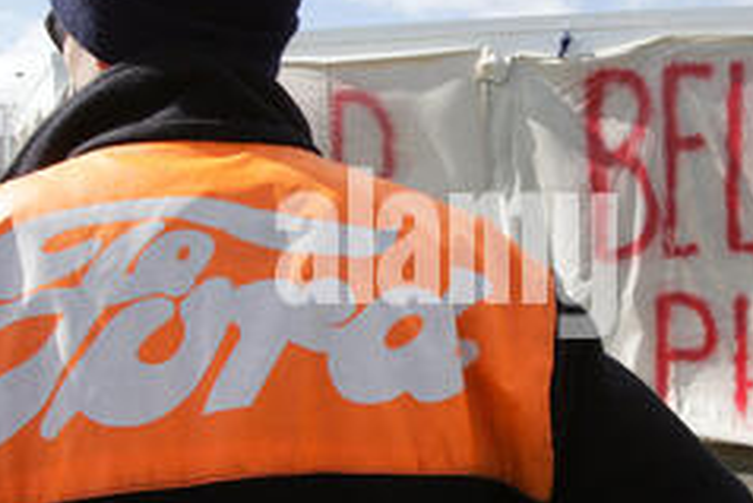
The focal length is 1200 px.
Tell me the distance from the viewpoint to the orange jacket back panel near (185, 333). Roughly 783 millimetres
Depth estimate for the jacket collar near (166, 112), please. Roughly 851 millimetres
